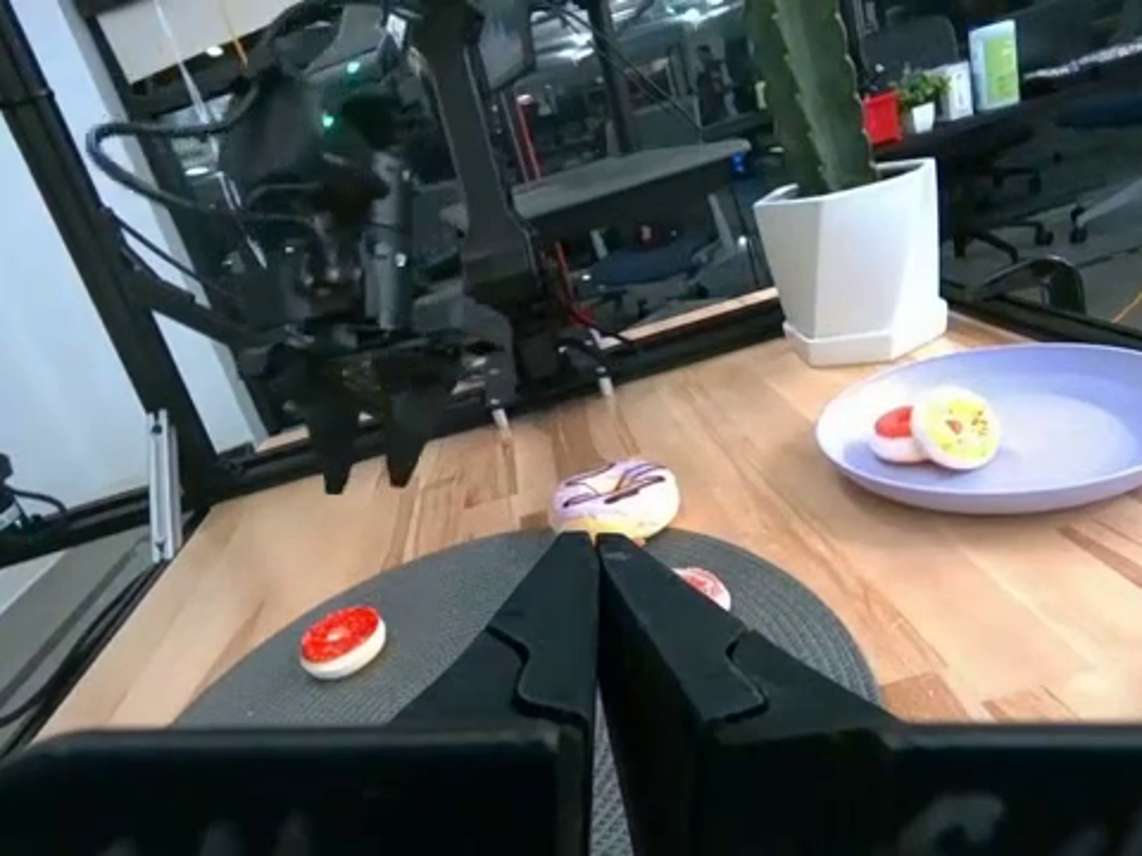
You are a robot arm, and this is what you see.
How far from the donut at <348, 638> is the lavender plate at <1102, 407>? Round it. Tell me briefly. -> About 45 centimetres apart.
Work out how far the donut at <348, 638> is from the camera's viewpoint. Round it. Tell me briefly. -> Roughly 43 centimetres from the viewpoint.
Estimate the donut at <348, 638>'s real width, not how big it looks in the image. Round it. Tell me briefly. -> That'd be about 5 centimetres.
camera to the lavender plate at <1102, 407> distance pls
Round it. Tell me briefly. -> Looks like 44 centimetres.
